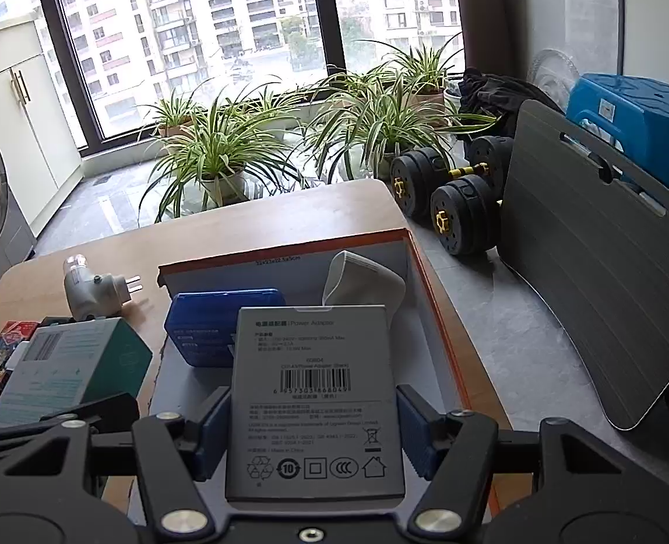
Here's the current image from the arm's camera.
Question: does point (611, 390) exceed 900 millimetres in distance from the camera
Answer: No

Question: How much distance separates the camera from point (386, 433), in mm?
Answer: Depth: 119 millimetres.

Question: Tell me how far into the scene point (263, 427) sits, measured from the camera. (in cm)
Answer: The depth is 12.0 centimetres.

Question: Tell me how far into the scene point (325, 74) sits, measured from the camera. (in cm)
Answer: Approximately 177.0 centimetres.

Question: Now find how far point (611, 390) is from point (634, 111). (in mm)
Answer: That's roughly 445 millimetres.

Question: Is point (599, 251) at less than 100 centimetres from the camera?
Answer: Yes

